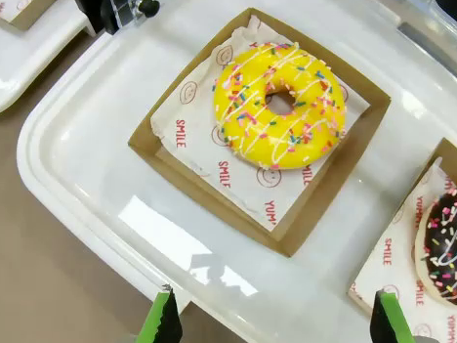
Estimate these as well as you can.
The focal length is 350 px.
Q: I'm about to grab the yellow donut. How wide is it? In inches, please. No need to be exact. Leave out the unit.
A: 4
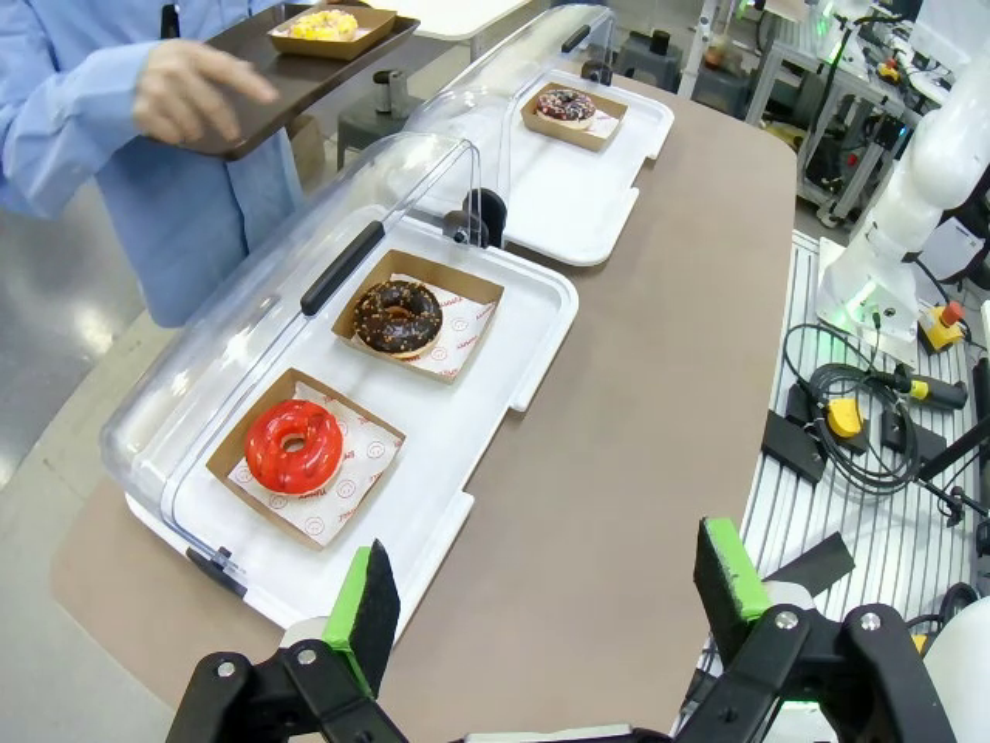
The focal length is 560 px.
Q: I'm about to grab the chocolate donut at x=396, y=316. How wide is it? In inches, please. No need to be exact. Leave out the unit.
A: 3
